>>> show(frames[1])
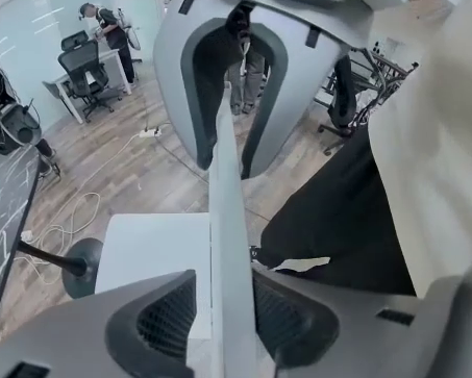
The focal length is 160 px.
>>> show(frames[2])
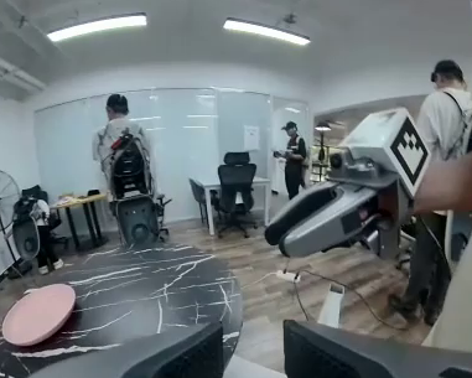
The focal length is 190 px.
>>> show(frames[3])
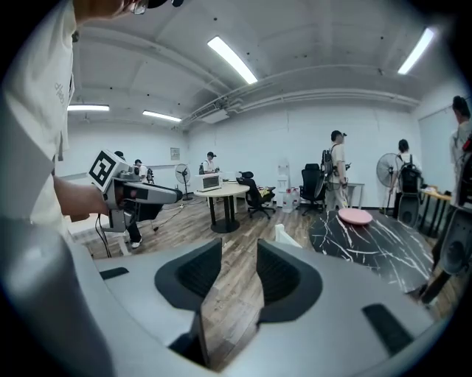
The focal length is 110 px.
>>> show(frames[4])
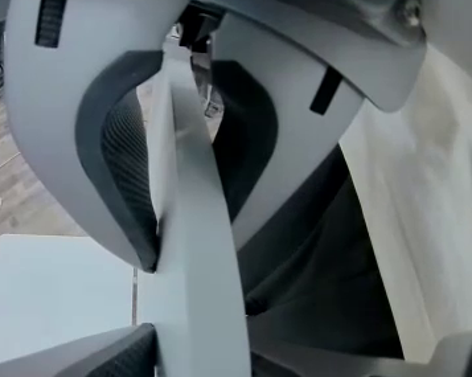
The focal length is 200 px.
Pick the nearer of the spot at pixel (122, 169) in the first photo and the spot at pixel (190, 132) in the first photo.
The spot at pixel (190, 132) in the first photo
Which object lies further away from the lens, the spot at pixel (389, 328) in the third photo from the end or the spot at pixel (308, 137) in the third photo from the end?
The spot at pixel (308, 137) in the third photo from the end
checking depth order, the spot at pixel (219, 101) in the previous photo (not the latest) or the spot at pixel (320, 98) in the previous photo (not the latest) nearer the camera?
The spot at pixel (320, 98) in the previous photo (not the latest)
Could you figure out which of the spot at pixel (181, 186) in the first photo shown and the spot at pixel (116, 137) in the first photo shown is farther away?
The spot at pixel (116, 137) in the first photo shown
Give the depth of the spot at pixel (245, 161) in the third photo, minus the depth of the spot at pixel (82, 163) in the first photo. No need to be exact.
2.27 meters
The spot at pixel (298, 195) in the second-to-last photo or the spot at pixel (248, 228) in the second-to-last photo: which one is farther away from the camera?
The spot at pixel (298, 195) in the second-to-last photo
